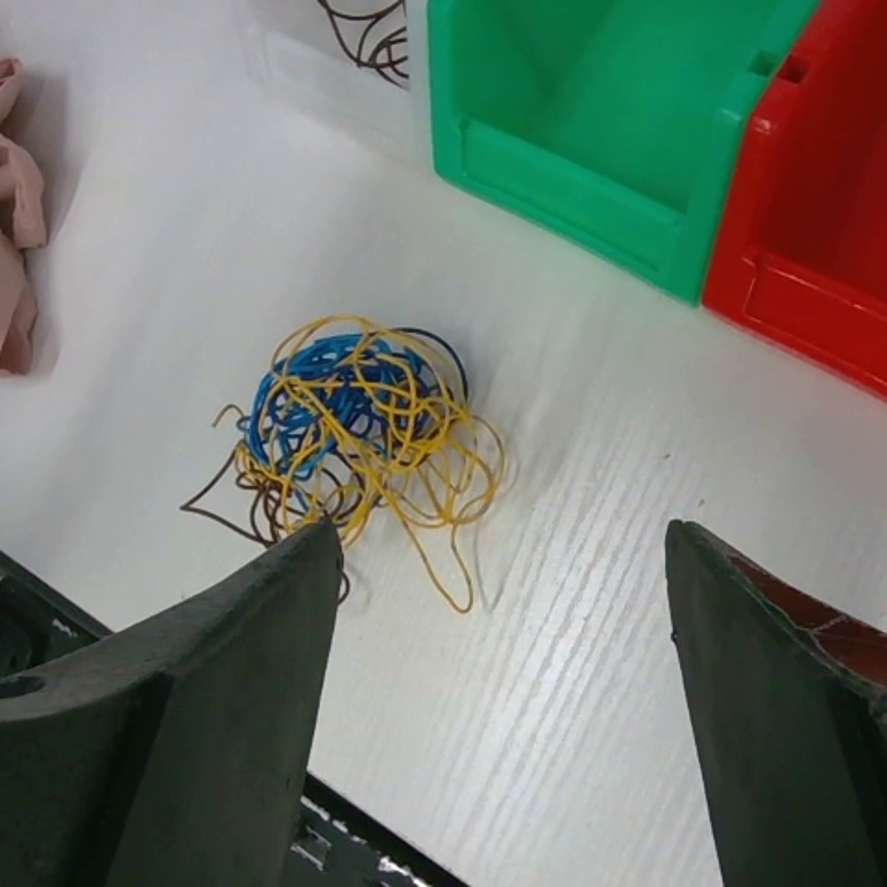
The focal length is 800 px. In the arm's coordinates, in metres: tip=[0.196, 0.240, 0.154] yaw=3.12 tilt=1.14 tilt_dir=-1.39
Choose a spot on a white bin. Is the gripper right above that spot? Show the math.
White bin: pixel (370, 93)
Spot straight below the gripper: (673, 572)
Gap right in the image ~ -0.103 m
Gap up in the image ~ 0.190 m
Image right, in the arm's axes = (cos(yaw), sin(yaw)) = (cos(3.12), sin(3.12)) = (-1.000, 0.022)
Image up, in the arm's axes = (-sin(yaw), cos(yaw)) = (-0.022, -1.000)
Move = gap right * image right + gap up * image up = -0.103 * (-1.000, 0.022) + 0.190 * (-0.022, -1.000) = (0.099, -0.192) m
Target = tip + move = (0.196, 0.240) + (0.099, -0.192) = (0.295, 0.048) m
Distance to move = sqrt(0.099**2 + (-0.192)**2) = 0.216 m
Lined up (within 0.02 m)? 0.216 >= 0.02, so no
